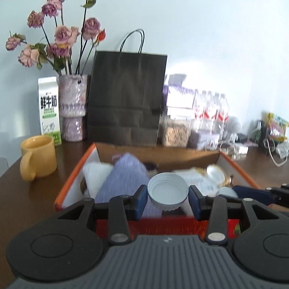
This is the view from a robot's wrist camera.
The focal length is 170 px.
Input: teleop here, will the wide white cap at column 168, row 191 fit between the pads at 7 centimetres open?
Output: yes
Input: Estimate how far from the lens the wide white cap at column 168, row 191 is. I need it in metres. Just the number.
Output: 0.141
